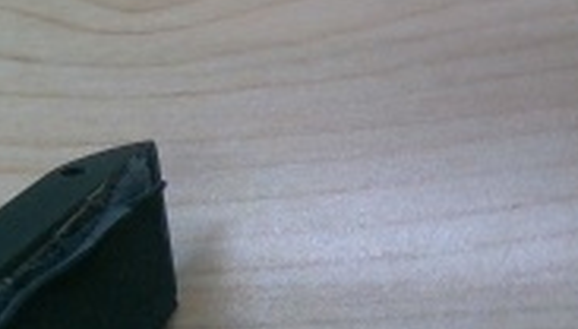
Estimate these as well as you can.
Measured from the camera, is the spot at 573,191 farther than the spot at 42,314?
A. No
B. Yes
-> B.
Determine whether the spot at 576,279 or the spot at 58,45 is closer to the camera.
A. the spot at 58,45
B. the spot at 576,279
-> B.
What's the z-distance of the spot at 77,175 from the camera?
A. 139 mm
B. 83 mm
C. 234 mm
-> B.
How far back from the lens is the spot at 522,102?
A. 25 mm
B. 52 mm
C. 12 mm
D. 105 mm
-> D.
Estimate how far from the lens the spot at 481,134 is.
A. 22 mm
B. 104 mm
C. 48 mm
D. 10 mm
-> B.
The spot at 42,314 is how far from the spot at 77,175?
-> 19 mm
